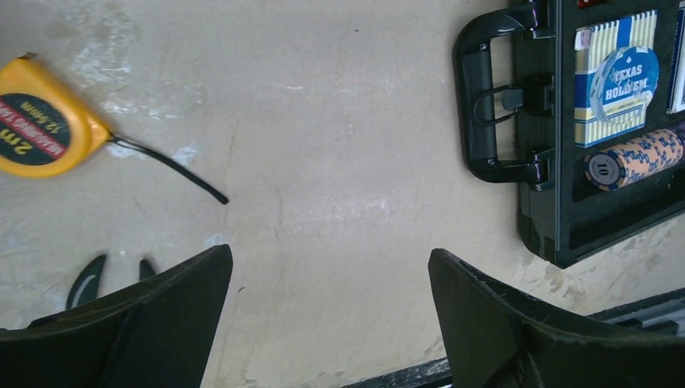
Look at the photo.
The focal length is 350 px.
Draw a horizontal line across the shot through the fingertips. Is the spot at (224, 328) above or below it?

In the shot, the spot at (224, 328) is below the fingertips.

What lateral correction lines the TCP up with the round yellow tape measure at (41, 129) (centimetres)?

Roughly 16.7 centimetres to the left.

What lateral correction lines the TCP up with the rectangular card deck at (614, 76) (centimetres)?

Roughly 20.9 centimetres to the right.

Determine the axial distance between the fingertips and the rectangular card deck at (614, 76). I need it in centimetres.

Close to 16.0 centimetres.

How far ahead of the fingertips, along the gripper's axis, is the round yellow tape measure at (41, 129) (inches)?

About 3.1 inches along the axis.

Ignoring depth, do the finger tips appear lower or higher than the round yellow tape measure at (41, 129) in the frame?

The finger tips are lower in the frame.

